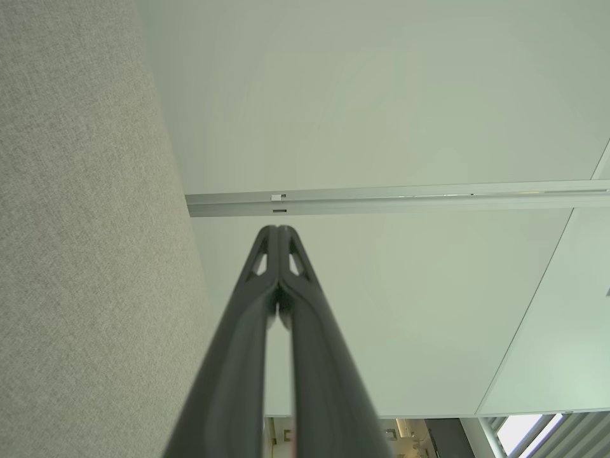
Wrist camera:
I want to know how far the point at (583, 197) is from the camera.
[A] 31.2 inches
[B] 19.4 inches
A

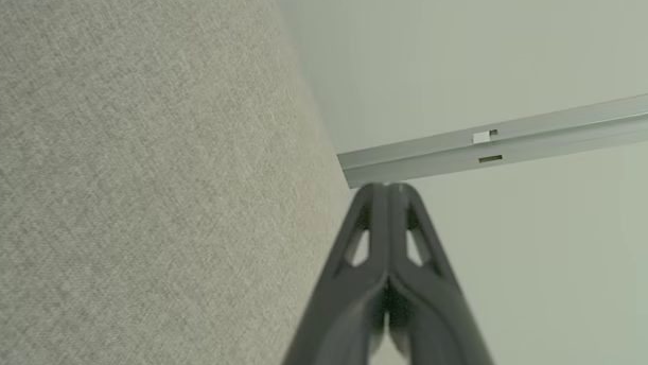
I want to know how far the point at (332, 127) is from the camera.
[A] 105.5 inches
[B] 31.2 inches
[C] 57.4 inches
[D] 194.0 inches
B

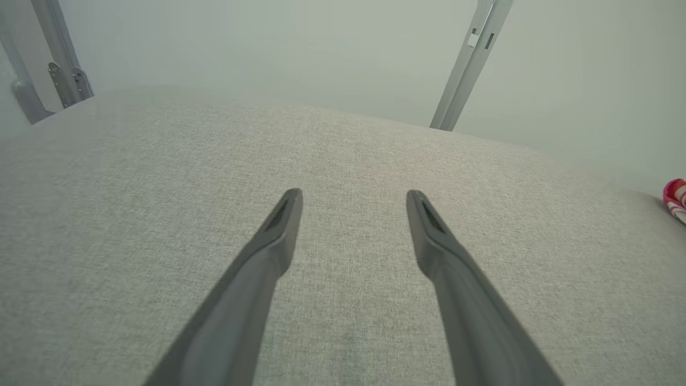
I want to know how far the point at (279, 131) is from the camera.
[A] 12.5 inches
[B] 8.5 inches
A

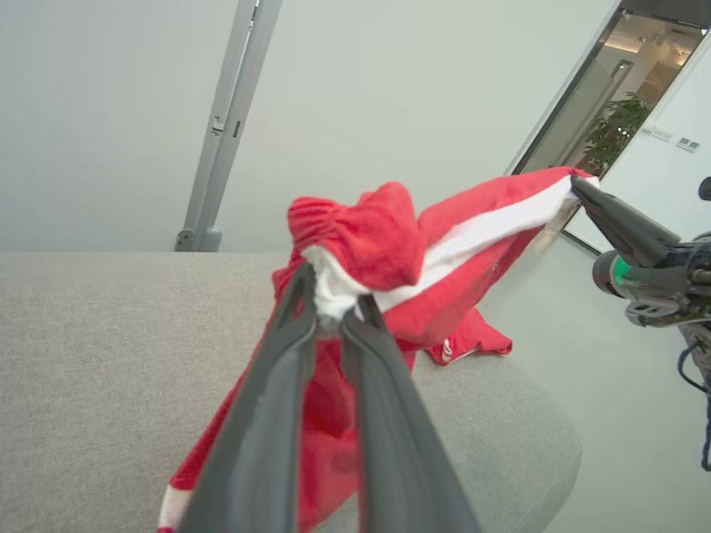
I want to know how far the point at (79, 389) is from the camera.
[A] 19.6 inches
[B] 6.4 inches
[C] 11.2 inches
C

